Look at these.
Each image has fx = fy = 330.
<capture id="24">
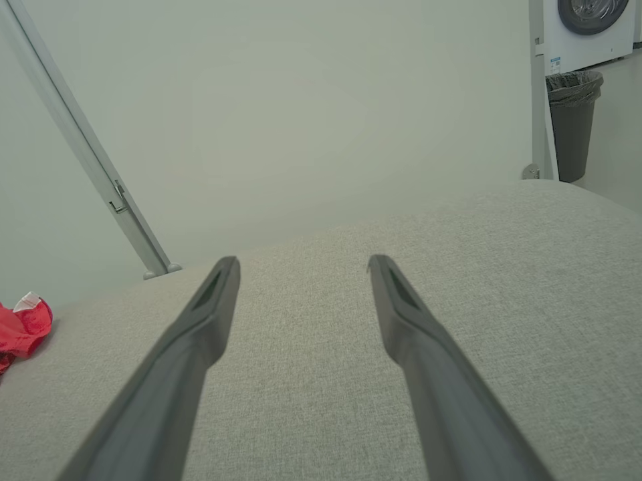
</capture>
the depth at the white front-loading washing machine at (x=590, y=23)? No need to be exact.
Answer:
It's roughly 1.94 m from the lens.
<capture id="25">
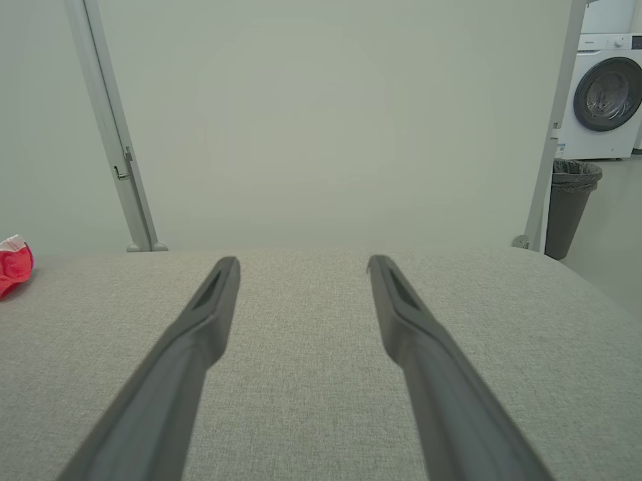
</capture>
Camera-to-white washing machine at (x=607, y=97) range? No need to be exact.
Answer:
That's 2.06 m.
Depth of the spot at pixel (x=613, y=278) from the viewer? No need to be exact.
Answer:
Its depth is about 1.07 m.
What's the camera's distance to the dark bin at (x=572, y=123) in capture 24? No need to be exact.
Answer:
About 0.98 m from the camera.
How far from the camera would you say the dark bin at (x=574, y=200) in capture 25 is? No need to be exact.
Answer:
1.03 m.
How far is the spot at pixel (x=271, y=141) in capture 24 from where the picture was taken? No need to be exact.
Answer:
Approximately 0.70 m.
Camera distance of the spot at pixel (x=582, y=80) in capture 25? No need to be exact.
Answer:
Roughly 1.98 m.
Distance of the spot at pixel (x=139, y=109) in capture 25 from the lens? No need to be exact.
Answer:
Its depth is about 0.68 m.
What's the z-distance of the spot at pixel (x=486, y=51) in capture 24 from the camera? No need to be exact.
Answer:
Around 0.63 m.
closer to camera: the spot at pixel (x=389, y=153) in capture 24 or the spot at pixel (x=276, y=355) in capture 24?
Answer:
I'd say the spot at pixel (x=276, y=355) in capture 24.
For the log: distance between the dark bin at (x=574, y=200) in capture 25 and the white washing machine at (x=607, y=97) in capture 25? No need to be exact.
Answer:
Roughly 1.60 m.
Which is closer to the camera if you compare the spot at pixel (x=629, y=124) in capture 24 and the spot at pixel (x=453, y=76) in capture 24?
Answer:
It's the spot at pixel (x=453, y=76) in capture 24.
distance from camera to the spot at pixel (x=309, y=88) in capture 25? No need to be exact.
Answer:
Roughly 0.66 m from the viewpoint.
